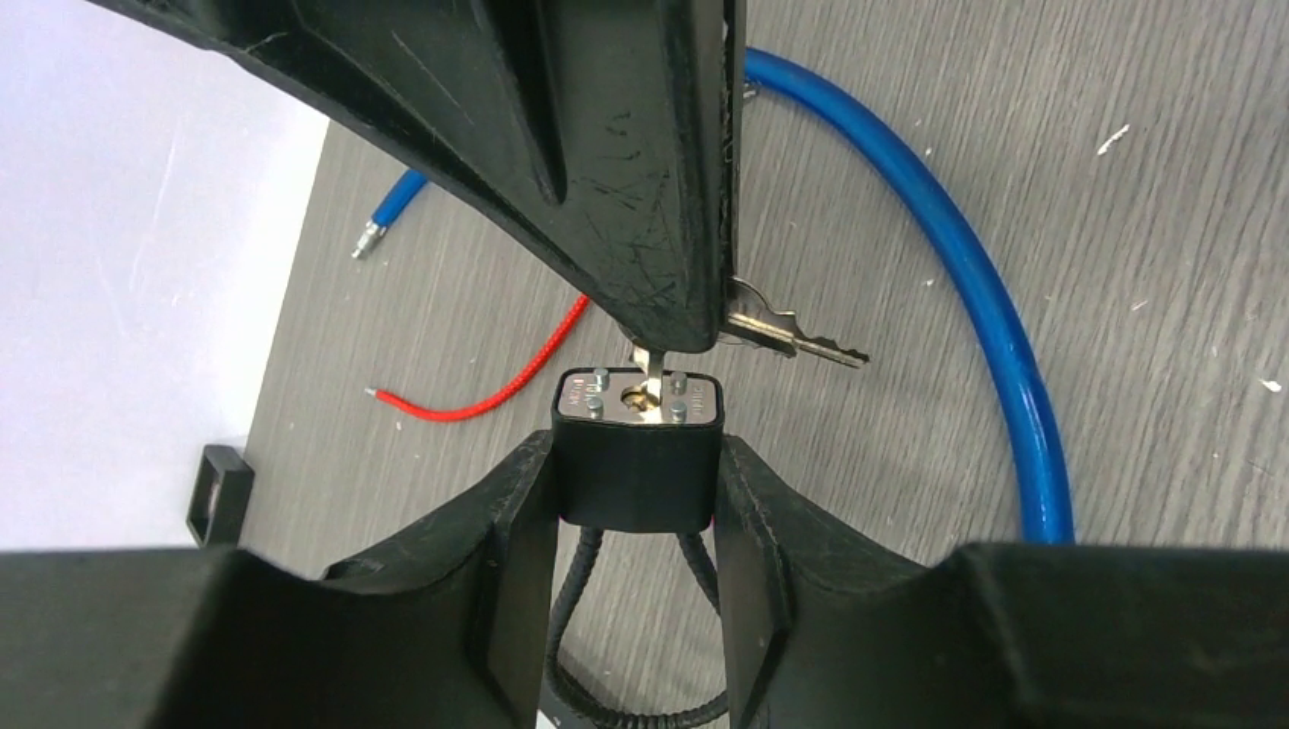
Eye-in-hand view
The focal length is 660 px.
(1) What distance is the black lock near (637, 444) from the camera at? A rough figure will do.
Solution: 5 inches
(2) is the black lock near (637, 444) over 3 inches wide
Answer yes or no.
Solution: no
